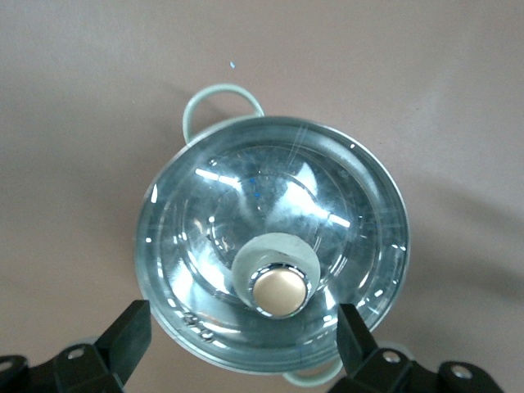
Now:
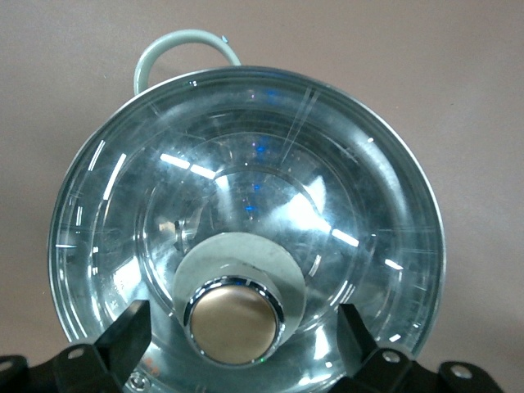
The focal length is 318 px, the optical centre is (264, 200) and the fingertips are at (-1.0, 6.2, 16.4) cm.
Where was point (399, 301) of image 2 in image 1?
[381, 265]
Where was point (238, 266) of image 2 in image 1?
[276, 255]
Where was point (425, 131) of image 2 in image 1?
[397, 131]
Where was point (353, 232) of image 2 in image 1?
[344, 216]
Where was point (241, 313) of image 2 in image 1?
[283, 285]
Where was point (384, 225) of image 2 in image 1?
[368, 210]
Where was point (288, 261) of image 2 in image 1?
[308, 248]
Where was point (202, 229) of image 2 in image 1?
[228, 223]
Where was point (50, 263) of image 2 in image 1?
[137, 269]
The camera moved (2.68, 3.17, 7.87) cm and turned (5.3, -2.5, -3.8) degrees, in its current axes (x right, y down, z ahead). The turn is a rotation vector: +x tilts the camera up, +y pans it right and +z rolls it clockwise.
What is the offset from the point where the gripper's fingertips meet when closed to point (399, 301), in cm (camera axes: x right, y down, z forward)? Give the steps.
In image 1: (381, 265)
Lens distortion: small
Without the rotation = (381, 265) rotated by (-5.3, 2.5, 3.8) degrees = (394, 306)
Shift in x = 394 − 399 = -5 px, too small to triangulate
Estimated depth ≈ 19.6 cm
Right of the camera = (x − centre x) × depth ÷ focal length = (399 − 264) × 19.6 ÷ 318 = 8.3 cm
Down from the camera = (y − centre y) × depth ÷ focal length = (301 − 200) × 19.6 ÷ 318 = 6.2 cm
From the fingertips = (right, down, depth) − fingertips = (8.3, 6.2, 19.6) − (-1.0, 6.2, 16.4) = (9.3, 0.0, 3.2) cm
Between the fingers? no
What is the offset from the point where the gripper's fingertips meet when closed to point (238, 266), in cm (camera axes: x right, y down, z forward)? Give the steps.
In image 1: (276, 255)
Lens distortion: small
Without the rotation = (276, 255) rotated by (-5.3, 2.5, 3.8) degrees = (286, 287)
Shift in x = 286 − 238 = 48 px
Pixels from centre = 286 − 264 = 22 px
Depth = (focal length × move right − pixels from centre × move ahead) ÷ shift = (318 × 2.68 − 22 × 7.87) ÷ 48 = (852.24 − 173.14) ÷ 48 = 679.1 ÷ 48 = 14.1 cm
Right of the camera = (x − centre x) × depth ÷ focal length = (238 − 264) × 14.1 ÷ 318 = -1.2 cm
Down from the camera = (y − centre y) × depth ÷ focal length = (266 − 200) × 14.1 ÷ 318 = 2.9 cm
From the fingertips = (right, down, depth) − fingertips = (-1.2, 2.9, 14.1) − (-1.0, 6.2, 16.4) = (-0.2, -3.3, -2.3) cm
Between the fingers? no
